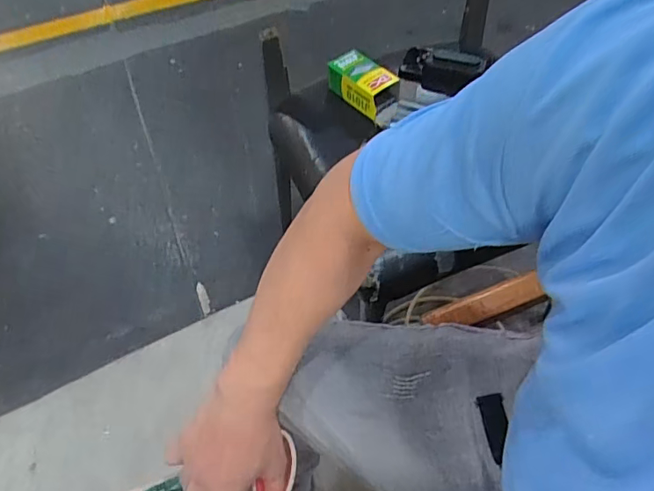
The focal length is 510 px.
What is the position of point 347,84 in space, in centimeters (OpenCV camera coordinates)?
(3.4, -26.8, 84.7)

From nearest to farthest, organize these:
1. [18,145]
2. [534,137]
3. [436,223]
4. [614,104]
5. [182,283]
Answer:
[614,104] < [534,137] < [436,223] < [182,283] < [18,145]

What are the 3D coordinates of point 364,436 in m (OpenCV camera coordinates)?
(0.038, 0.197, 0.524)

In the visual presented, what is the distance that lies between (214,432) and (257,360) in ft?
0.297

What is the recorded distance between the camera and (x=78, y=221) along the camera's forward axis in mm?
1371

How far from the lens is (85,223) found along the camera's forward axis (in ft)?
4.512

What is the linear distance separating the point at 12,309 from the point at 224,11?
121.7 centimetres

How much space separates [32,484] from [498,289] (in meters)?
0.996

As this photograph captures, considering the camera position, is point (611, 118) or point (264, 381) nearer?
point (611, 118)

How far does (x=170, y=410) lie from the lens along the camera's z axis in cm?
109.4

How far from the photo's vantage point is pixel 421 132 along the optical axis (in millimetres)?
357

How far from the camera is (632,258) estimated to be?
236 millimetres

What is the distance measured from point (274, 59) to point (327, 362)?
2.482 ft

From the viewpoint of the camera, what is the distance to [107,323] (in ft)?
3.874

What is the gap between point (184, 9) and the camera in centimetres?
186.0

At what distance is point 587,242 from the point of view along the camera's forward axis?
253mm

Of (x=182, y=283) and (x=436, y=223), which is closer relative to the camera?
(x=436, y=223)

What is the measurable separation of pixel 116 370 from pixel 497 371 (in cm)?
89.5

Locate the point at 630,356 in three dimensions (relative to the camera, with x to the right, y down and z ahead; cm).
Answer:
(14.6, 5.3, 24.5)

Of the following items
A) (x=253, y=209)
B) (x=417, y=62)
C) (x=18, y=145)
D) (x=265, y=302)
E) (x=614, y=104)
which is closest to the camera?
(x=614, y=104)

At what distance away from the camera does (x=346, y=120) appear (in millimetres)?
853

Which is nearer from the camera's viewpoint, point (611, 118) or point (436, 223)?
point (611, 118)

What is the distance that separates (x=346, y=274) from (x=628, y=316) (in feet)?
0.810
